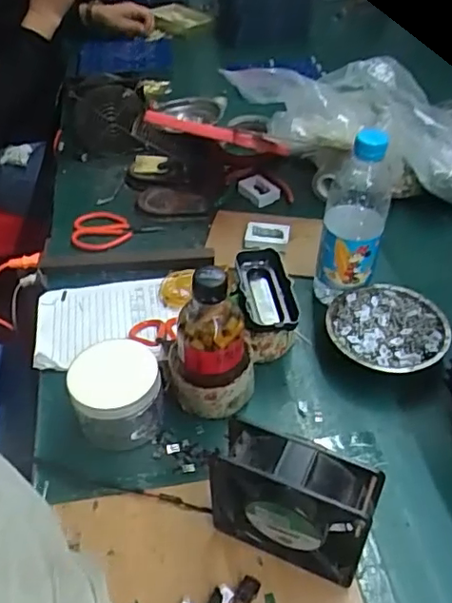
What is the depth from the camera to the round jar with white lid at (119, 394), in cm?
54.4
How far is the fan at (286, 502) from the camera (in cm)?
43.9
